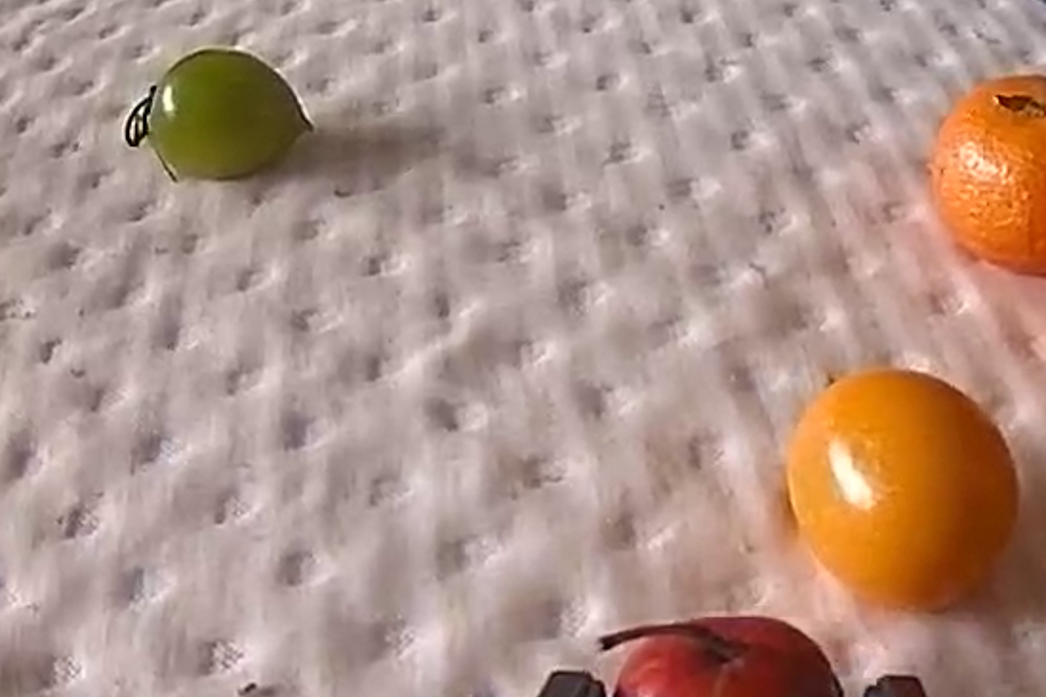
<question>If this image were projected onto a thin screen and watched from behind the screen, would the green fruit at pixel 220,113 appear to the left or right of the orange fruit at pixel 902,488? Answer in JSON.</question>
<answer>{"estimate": "right"}</answer>
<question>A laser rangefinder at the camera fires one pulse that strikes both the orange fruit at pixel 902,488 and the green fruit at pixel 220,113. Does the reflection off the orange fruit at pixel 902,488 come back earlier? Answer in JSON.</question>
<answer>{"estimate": "yes"}</answer>
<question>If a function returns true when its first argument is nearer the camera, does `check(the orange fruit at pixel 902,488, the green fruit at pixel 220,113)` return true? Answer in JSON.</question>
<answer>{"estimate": "yes"}</answer>
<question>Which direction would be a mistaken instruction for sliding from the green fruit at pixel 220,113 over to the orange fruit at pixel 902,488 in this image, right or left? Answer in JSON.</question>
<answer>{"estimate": "left"}</answer>
